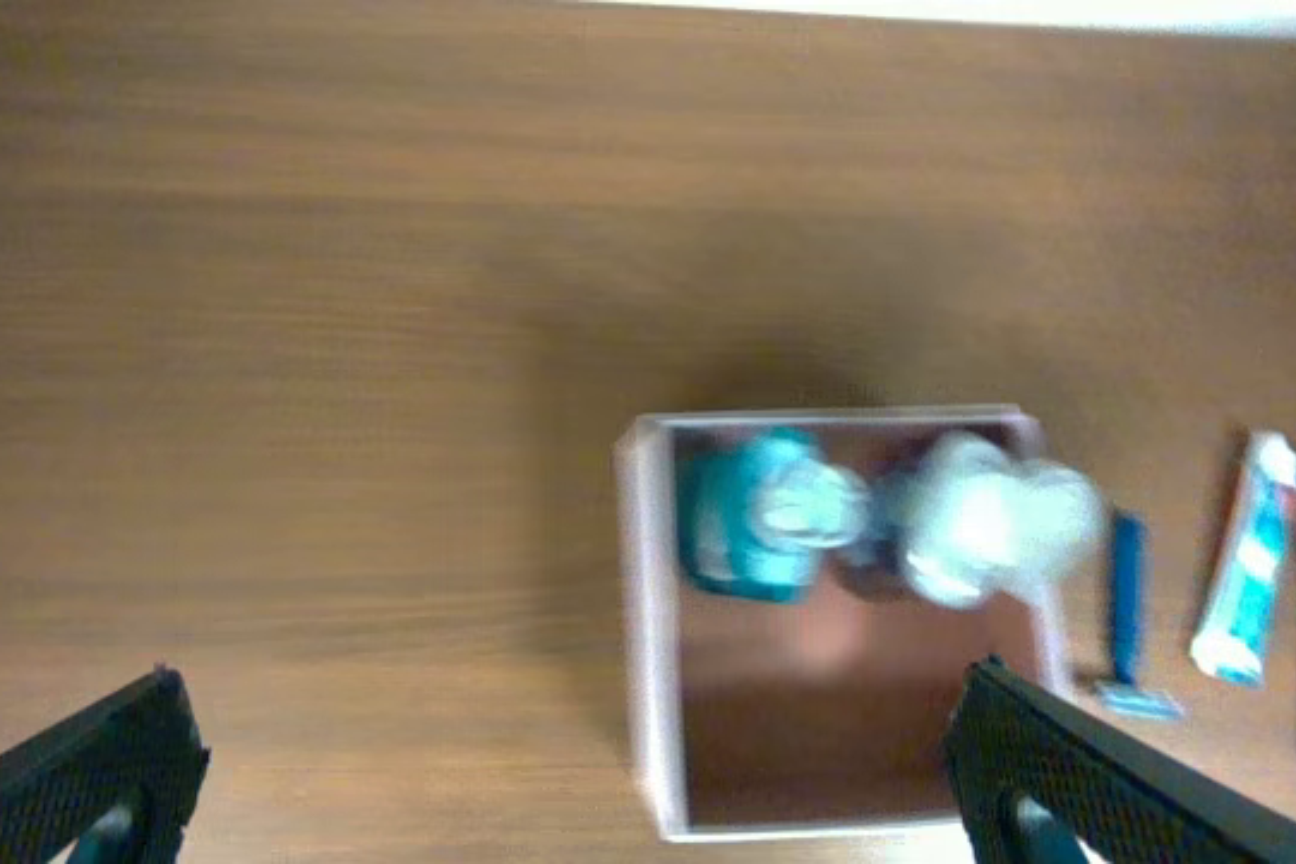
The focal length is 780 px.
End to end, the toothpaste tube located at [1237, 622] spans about 0.155 meters.
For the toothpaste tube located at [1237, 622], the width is 0.034 meters.
